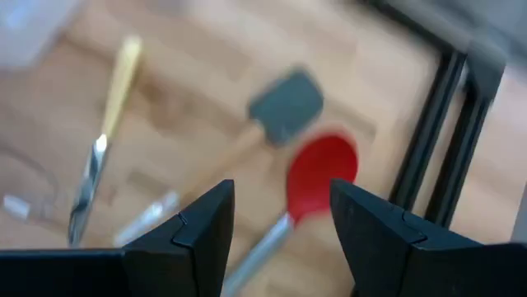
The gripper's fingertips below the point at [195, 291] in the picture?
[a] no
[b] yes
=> a
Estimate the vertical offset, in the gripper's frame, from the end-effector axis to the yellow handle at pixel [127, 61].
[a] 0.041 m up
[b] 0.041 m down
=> a
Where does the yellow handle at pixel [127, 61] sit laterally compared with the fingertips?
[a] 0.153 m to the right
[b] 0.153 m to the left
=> b
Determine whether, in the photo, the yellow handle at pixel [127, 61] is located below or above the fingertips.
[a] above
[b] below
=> a
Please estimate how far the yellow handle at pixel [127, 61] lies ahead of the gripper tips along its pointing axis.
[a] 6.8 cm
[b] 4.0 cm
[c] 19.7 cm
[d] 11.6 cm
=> c
